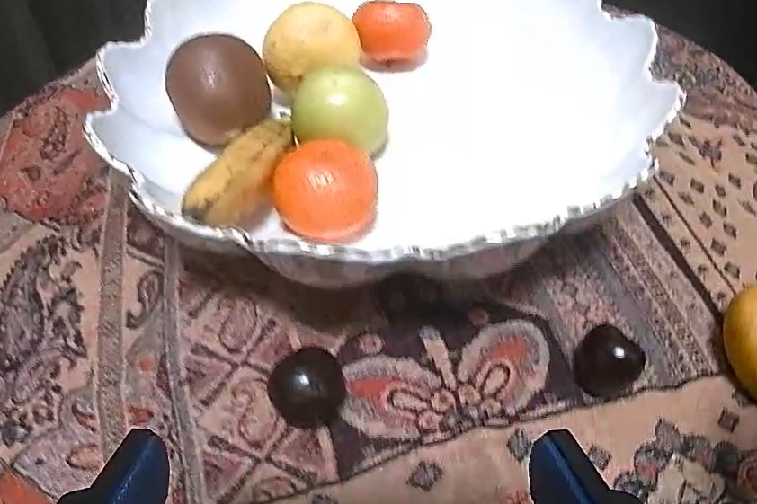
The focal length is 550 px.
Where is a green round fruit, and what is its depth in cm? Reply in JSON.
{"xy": [337, 102], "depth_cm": 24.4}
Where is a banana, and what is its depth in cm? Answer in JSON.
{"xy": [232, 188], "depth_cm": 21.5}
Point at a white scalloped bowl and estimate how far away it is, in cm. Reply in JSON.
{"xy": [532, 110], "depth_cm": 28.5}
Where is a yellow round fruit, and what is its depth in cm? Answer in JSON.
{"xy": [307, 38], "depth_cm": 26.7}
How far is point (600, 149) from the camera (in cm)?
23.7
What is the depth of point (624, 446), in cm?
18.8
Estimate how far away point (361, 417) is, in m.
0.206
